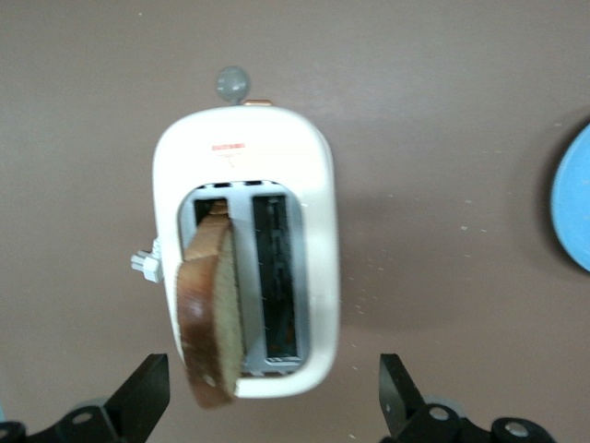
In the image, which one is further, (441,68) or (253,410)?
(253,410)

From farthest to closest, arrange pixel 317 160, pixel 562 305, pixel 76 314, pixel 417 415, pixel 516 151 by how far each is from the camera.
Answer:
pixel 76 314 > pixel 562 305 > pixel 516 151 > pixel 317 160 > pixel 417 415

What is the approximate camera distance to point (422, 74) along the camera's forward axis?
0.370 metres

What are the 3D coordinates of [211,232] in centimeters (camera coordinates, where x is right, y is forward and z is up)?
(-5.4, 22.4, -0.4)

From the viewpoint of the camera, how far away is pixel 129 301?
444 mm

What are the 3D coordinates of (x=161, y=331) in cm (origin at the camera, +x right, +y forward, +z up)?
(-17.2, 45.0, -13.4)

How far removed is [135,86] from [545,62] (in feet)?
1.414

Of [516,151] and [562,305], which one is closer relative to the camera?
[516,151]

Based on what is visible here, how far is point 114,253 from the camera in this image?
431mm

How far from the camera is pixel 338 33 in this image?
1.202ft

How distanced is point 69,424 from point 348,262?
0.340 metres

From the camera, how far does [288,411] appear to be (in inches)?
18.28

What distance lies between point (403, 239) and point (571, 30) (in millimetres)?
264

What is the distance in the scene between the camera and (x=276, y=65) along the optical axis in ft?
1.235

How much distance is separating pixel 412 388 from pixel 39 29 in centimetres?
48.9

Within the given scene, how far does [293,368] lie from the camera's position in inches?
10.66

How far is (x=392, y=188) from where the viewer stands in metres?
0.396
